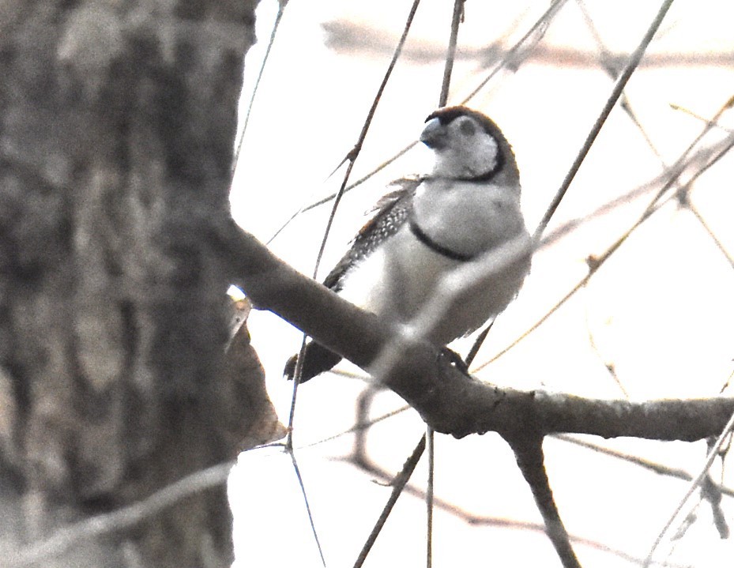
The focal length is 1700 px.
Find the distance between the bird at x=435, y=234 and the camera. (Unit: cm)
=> 47.4 cm
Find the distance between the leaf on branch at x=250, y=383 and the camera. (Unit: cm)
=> 38.9 cm
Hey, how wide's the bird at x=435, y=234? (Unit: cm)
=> 4.7 cm
